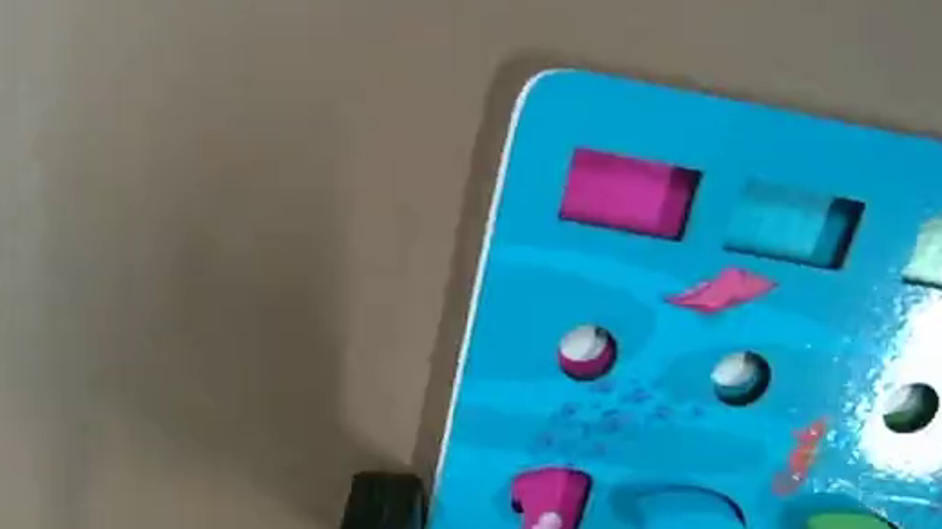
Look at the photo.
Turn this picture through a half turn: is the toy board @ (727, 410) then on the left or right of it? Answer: left
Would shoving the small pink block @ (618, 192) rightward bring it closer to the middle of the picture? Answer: no
